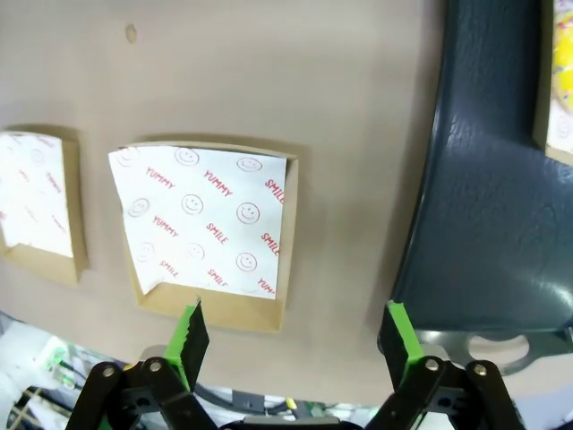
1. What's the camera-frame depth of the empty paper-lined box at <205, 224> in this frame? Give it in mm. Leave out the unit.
257
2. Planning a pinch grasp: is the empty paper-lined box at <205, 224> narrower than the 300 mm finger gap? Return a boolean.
true
